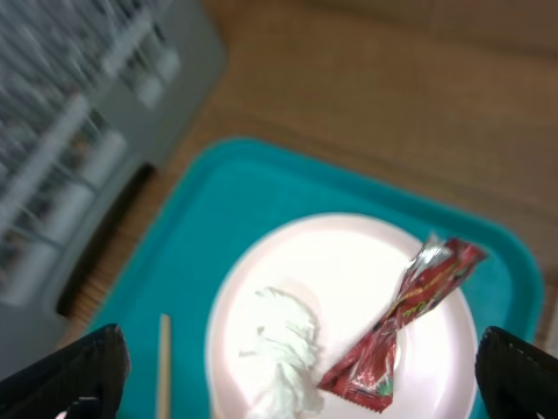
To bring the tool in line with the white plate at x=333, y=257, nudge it right.
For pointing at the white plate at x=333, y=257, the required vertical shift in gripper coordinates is down.
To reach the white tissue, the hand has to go left.
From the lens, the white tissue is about 0.277 m away.
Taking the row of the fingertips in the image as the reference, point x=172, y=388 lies below it.
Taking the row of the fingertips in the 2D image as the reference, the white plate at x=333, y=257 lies above it.
